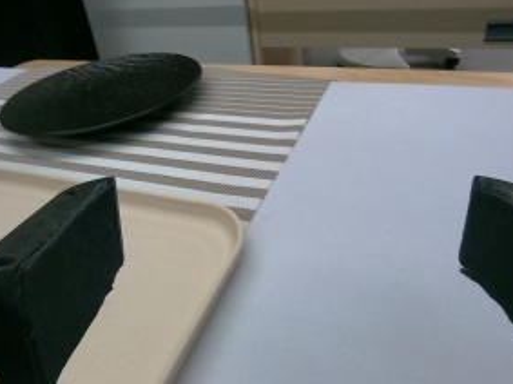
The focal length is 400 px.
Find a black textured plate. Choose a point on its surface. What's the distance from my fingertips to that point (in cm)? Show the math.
Where the fingertips would meet: pixel (287, 189), depth ~ 11.2 cm
Black textured plate: pixel (106, 91), depth ~ 44.2 cm
Forward = object depth - fingertip depth = 44.2 - 11.2 = 33.0 cm
Right of the fingertips ~ -17.8 cm
Down from the fingertips ~ -9.1 cm
Straight-line distance = sqrt(forward**2 + right**2 + down**2) = sqrt(33.0**2 + (-17.8)**2 + (-9.1)**2) = 38.6 cm
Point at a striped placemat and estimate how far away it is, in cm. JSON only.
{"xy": [205, 153], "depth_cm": 32.0}
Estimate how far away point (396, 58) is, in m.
1.834
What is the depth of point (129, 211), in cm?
26.3
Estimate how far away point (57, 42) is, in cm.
138.4
